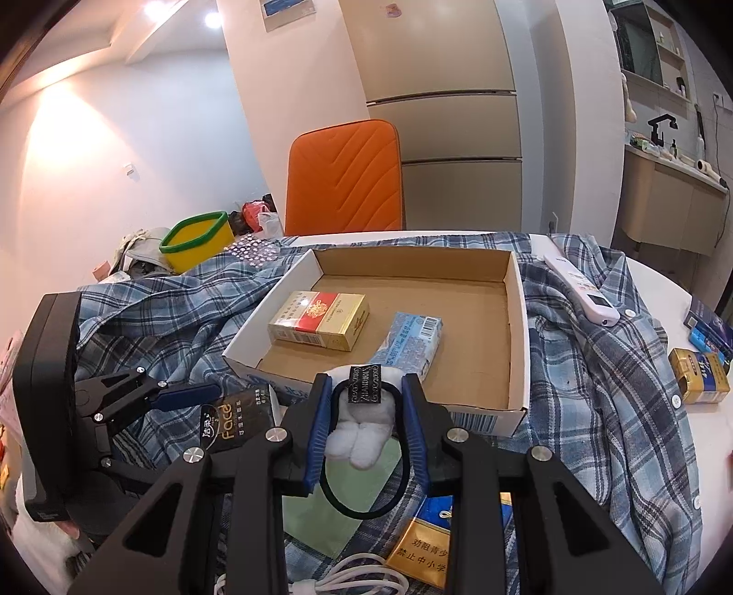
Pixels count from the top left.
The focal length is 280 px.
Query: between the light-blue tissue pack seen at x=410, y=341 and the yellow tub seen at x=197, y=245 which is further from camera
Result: The yellow tub is the more distant one.
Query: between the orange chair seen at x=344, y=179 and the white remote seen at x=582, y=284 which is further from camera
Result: The orange chair is the more distant one.
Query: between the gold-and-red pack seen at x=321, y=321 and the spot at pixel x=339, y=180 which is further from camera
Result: The spot at pixel x=339, y=180 is the more distant one.
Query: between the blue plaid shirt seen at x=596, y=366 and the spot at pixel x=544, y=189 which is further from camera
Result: The spot at pixel x=544, y=189 is the more distant one.
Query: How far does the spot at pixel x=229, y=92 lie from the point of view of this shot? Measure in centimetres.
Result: About 224.8 centimetres.
